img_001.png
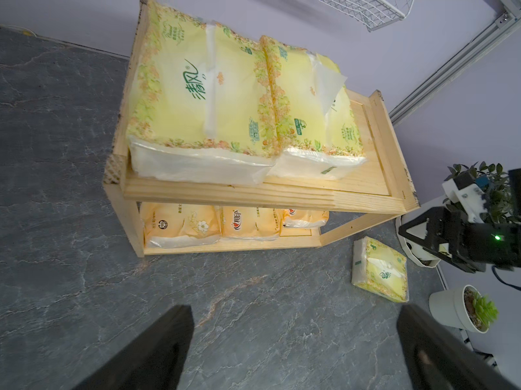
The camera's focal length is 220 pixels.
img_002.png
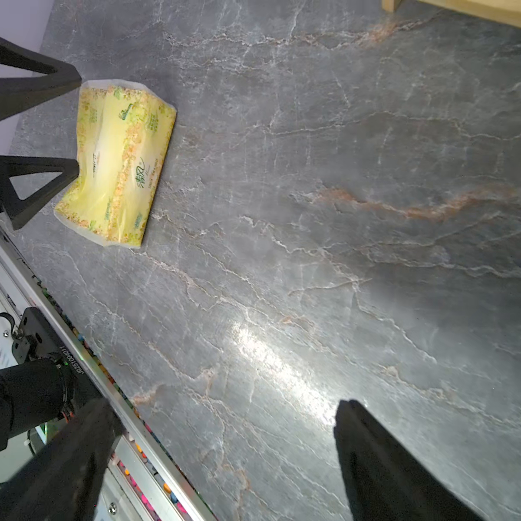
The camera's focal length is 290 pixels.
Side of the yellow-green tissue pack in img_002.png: left.
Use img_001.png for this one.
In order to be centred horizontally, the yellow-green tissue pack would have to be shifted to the left.
